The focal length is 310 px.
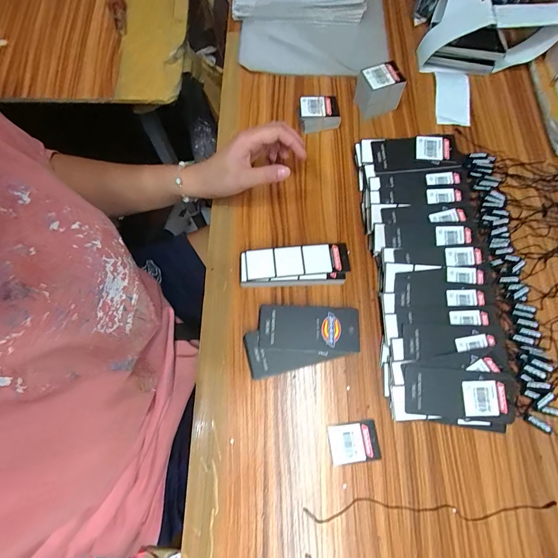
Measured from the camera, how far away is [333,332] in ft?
1.098

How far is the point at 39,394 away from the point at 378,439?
29.7cm

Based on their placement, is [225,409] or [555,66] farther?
[555,66]

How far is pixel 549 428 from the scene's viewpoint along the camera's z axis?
0.321 m

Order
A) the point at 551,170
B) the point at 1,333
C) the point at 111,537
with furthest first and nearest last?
the point at 551,170
the point at 111,537
the point at 1,333

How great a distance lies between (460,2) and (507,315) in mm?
457

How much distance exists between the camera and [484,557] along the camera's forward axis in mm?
287

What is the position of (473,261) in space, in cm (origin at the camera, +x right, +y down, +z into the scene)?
(22.6, -2.0, 35.9)

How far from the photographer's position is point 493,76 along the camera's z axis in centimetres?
49.6

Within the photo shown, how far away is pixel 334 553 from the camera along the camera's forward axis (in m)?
0.286

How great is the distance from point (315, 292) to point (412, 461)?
0.668 ft

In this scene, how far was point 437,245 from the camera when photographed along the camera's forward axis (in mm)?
367

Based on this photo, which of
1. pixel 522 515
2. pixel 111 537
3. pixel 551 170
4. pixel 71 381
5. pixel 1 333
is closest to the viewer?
pixel 1 333

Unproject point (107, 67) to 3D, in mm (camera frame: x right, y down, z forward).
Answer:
(-262, -321, 480)

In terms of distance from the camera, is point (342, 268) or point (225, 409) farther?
point (342, 268)

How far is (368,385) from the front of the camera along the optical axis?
334mm

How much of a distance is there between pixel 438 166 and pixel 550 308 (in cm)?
21.7

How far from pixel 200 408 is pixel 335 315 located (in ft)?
0.584

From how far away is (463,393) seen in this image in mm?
320

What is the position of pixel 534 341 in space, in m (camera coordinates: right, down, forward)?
(0.292, 0.072, 0.350)

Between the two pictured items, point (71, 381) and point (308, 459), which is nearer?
point (71, 381)

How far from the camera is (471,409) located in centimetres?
31.6

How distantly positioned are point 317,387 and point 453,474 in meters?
0.160
